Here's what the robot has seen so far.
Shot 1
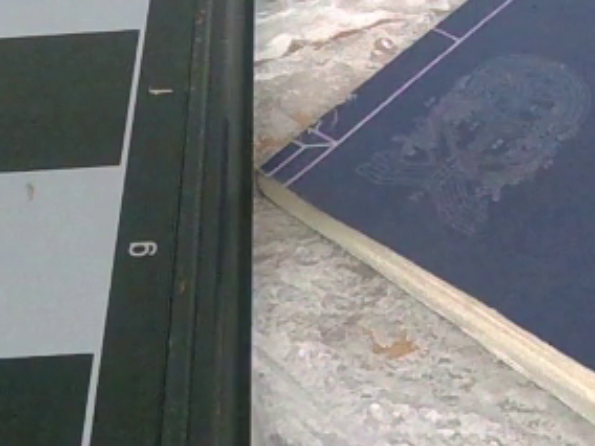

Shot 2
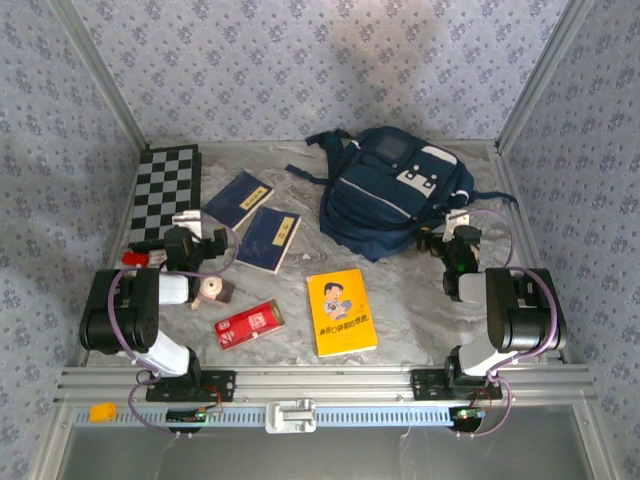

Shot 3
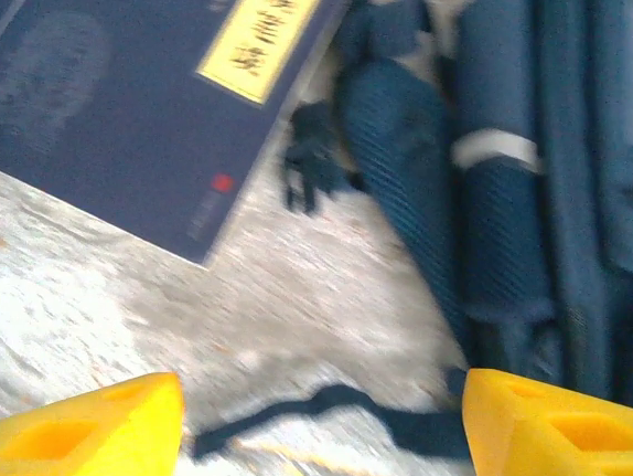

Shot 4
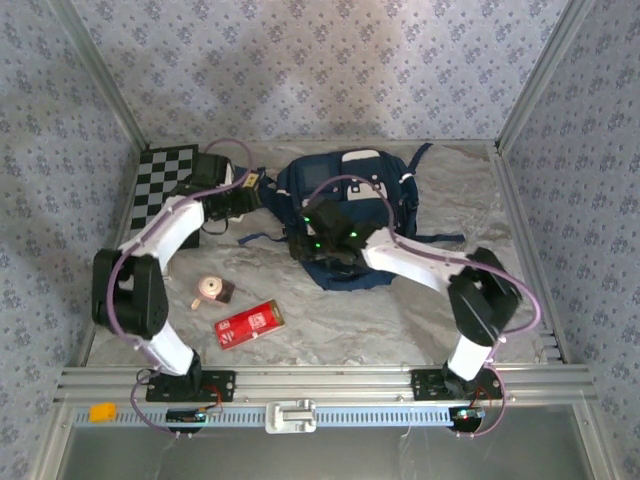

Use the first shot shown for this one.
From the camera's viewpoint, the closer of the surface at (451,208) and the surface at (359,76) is the surface at (451,208).
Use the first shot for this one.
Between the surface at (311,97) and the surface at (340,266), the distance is 0.055 m.
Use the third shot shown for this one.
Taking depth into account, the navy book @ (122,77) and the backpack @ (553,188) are 0.197 m apart.
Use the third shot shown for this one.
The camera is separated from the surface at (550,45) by 0.209 m.
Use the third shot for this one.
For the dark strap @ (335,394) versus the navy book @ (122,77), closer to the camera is the navy book.
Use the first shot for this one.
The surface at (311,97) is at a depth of 0.221 m.
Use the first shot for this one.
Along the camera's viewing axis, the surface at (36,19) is 0.182 m out.
